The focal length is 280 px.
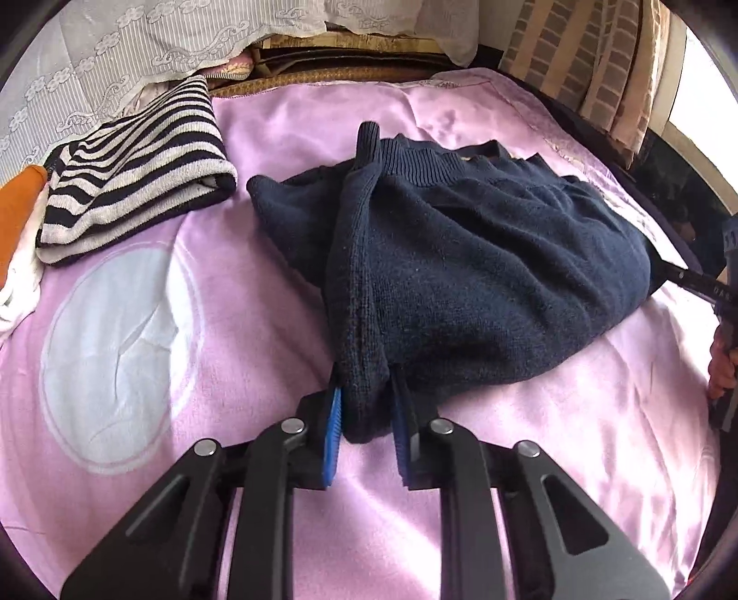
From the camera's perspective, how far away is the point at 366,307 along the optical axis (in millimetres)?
113

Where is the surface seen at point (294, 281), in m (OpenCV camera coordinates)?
(-0.040, -0.012, 0.155)

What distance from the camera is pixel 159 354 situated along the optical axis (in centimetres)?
11.4

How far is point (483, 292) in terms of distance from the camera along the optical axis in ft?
0.415

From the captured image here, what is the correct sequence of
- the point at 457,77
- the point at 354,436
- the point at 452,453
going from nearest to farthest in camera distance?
the point at 452,453
the point at 354,436
the point at 457,77

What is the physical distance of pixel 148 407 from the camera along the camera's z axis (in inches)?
3.90

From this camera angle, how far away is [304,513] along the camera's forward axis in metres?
0.086

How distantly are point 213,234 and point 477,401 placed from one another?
193mm

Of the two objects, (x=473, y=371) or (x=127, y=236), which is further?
(x=127, y=236)

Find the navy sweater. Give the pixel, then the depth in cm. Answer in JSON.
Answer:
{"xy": [485, 259], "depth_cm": 13.7}

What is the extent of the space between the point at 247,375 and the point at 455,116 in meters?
0.403

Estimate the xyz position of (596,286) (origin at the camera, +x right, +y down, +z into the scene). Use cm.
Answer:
(14.1, -1.0, 13.1)

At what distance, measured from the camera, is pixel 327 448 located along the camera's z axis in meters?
0.070

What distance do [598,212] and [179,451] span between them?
14.00 inches

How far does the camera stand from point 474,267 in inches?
5.37

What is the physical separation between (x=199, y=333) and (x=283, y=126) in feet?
0.800

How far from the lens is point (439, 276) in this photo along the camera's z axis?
13.1 cm

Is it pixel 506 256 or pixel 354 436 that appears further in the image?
pixel 506 256
